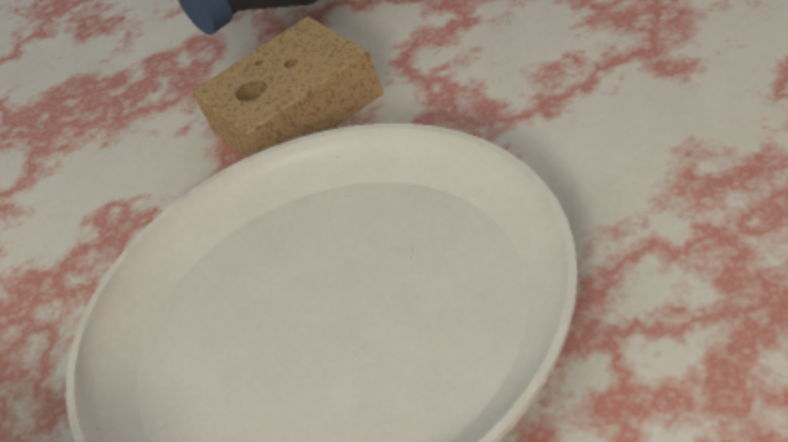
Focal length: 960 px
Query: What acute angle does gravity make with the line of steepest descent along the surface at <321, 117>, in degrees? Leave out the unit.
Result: 0
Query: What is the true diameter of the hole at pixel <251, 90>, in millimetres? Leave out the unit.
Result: 16
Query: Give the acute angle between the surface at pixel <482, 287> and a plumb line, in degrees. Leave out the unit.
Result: 90
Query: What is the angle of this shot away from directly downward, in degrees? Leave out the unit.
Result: 48
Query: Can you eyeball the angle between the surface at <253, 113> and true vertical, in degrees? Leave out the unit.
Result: 90
